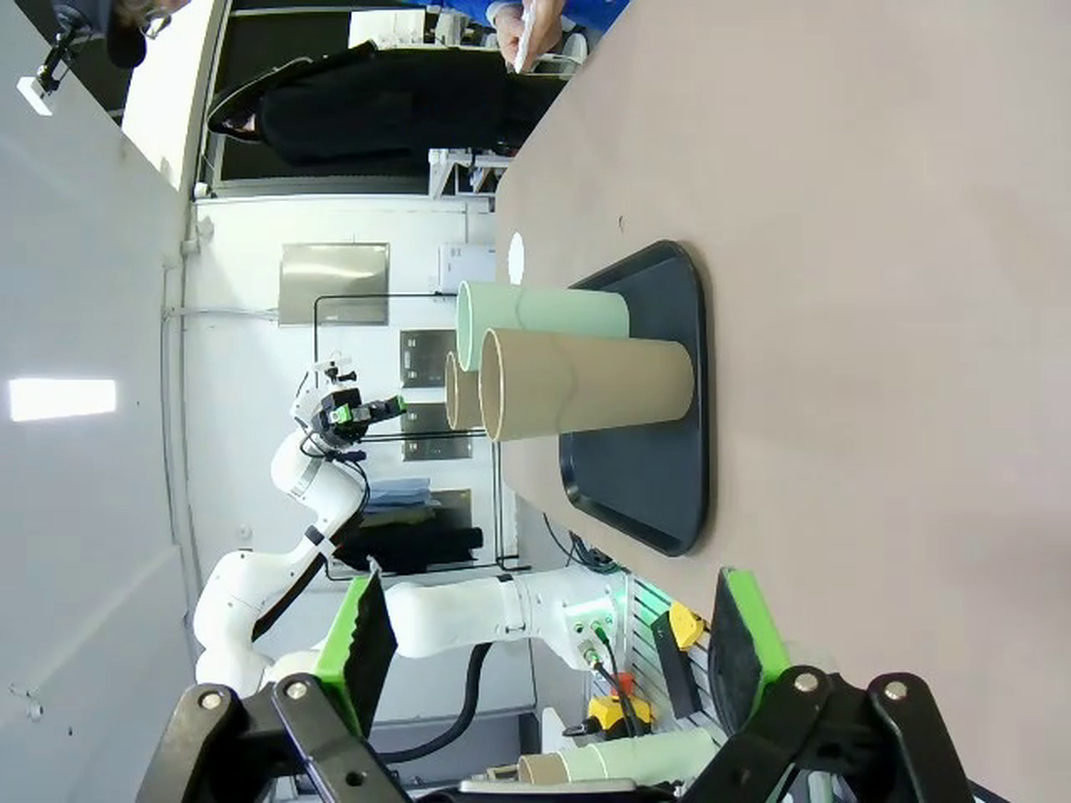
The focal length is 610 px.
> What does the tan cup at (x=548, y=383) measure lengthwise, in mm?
About 172 mm
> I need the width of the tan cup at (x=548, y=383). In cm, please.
About 6.9 cm
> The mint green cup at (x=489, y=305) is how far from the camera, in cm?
About 53.1 cm
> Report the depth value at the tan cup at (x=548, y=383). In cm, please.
About 42.4 cm
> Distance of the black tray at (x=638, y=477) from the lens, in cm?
About 56.6 cm
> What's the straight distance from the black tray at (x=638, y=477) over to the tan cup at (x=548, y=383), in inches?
About 7.2 in
